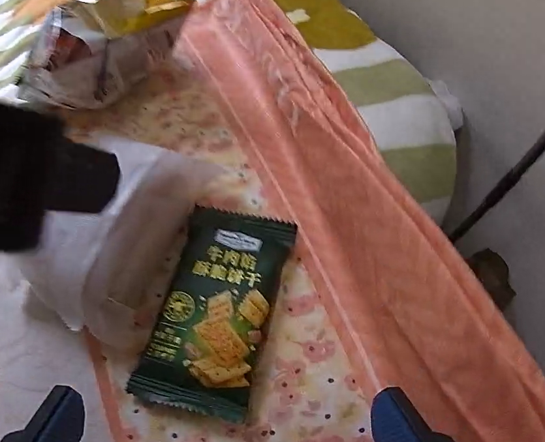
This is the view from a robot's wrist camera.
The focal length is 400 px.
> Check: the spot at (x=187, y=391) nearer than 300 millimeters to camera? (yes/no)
Yes.
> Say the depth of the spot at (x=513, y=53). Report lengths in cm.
50.1 centimeters.
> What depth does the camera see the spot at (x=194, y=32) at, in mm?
284 millimeters.
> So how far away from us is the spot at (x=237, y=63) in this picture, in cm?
25.7 centimeters.
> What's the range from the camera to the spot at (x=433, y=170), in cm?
47.2 centimeters.
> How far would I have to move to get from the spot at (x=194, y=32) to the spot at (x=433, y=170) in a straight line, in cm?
32.8 centimeters.
